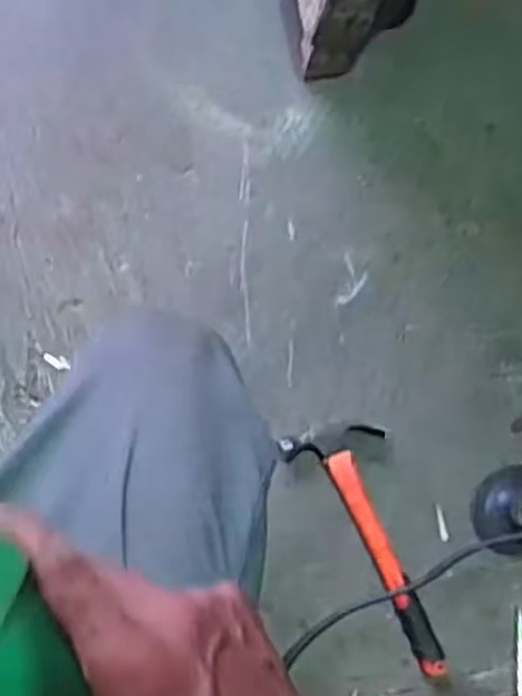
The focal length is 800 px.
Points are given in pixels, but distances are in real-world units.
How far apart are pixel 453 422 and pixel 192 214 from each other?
316 millimetres

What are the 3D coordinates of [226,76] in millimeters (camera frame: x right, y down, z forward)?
(-38, -247, 833)

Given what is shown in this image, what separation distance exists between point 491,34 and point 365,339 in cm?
30.0

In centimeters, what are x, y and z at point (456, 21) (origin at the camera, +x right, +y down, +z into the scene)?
(17.1, -28.7, 85.7)

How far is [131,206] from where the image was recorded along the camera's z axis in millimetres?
784

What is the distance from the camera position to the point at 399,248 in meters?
0.83

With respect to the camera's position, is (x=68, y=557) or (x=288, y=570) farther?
(x=288, y=570)

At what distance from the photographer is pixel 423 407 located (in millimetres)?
803

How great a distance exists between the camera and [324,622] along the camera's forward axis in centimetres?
74.5

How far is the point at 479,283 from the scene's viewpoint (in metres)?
0.84

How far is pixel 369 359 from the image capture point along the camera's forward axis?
2.652 feet

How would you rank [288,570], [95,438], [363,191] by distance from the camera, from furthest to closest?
[363,191] > [288,570] > [95,438]

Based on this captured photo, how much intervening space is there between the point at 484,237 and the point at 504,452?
20.5 cm

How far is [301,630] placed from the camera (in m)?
0.74

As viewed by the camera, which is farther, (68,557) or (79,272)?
(79,272)

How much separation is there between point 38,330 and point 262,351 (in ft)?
0.69

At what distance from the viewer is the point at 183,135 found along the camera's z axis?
809mm

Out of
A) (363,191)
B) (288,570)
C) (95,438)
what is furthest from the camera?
(363,191)

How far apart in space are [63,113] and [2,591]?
61.6cm

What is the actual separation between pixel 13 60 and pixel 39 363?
0.922 feet

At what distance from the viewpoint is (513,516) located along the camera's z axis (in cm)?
78.1

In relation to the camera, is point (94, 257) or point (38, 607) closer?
point (38, 607)

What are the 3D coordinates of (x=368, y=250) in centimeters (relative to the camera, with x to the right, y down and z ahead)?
(9.7, -8.5, 82.5)
